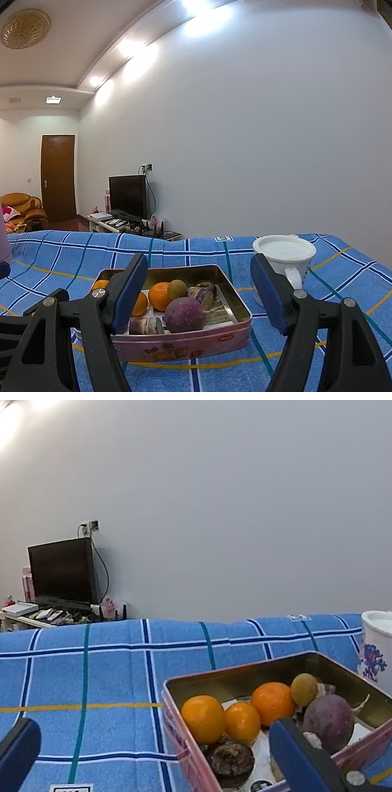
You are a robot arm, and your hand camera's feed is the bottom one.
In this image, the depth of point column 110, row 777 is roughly 18 cm.
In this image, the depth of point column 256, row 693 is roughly 26 cm.
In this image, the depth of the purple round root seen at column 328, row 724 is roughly 19 cm.
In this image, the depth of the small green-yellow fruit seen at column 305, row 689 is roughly 23 cm.
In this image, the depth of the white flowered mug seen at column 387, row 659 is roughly 26 cm.
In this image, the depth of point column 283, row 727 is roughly 10 cm.
